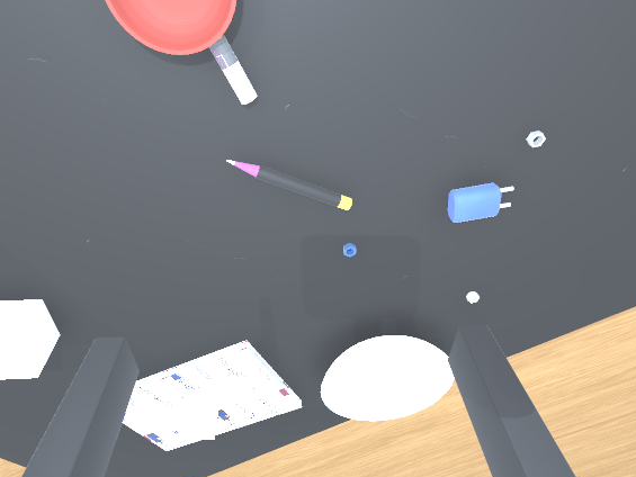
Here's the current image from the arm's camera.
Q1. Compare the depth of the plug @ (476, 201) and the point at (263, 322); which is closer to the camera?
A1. the plug @ (476, 201)

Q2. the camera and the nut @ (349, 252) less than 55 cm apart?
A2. yes

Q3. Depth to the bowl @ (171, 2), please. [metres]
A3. 0.278 m

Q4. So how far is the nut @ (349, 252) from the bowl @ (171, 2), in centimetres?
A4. 27.9 cm

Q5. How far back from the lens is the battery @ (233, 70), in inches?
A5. 11.8 in

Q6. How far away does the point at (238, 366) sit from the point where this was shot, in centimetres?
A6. 52.7 cm

